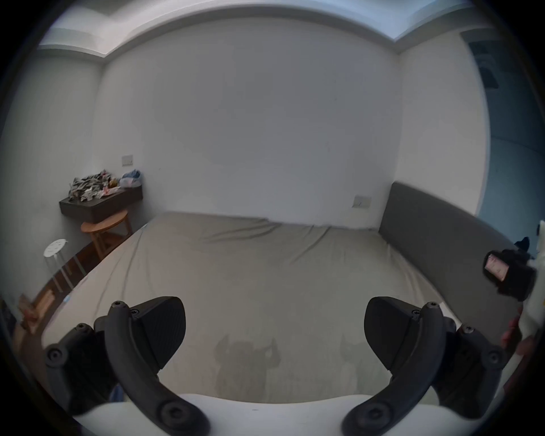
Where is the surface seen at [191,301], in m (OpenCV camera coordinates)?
(-0.320, 0.323, 0.528)

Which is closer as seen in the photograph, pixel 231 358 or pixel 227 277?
pixel 231 358

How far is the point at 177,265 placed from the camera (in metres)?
0.680

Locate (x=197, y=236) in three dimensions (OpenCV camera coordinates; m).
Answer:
(-0.453, 0.109, 0.896)

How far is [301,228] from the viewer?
102.0 cm

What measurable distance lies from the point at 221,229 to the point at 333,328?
2.677ft

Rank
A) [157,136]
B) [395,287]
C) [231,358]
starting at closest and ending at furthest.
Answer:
[231,358], [395,287], [157,136]

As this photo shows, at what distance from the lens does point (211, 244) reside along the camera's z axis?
0.839 meters

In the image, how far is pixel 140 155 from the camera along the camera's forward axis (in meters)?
1.035

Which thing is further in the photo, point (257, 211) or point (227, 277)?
point (257, 211)

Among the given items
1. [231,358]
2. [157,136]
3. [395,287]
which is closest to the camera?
[231,358]

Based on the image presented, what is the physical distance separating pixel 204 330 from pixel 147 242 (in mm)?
692

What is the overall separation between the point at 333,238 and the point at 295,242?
0.248m

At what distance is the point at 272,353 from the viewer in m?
0.383

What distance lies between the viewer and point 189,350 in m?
0.358

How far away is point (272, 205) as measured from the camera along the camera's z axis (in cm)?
111.9

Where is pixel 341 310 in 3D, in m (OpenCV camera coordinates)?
(0.260, 0.350, 0.515)

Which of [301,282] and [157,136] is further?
[157,136]

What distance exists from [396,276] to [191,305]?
3.121 ft

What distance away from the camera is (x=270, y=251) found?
0.818m

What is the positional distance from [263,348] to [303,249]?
0.541 m

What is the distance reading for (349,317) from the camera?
1.595 ft

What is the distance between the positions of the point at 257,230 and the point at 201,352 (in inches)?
28.44
